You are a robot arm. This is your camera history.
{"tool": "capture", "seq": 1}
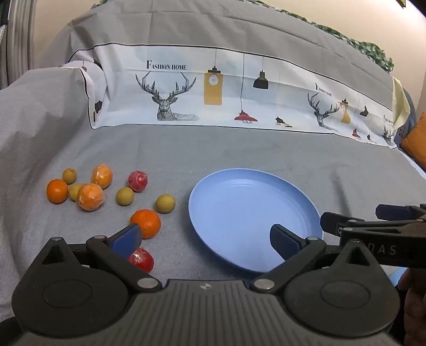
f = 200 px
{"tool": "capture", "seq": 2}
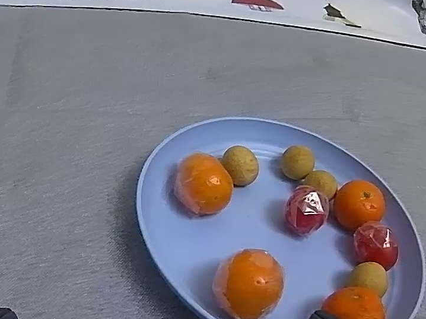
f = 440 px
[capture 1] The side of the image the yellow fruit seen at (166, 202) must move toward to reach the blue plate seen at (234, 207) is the right.
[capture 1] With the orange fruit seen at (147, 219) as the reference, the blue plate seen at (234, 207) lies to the right in the picture.
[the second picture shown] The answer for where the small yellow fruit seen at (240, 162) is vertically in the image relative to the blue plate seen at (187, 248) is up.
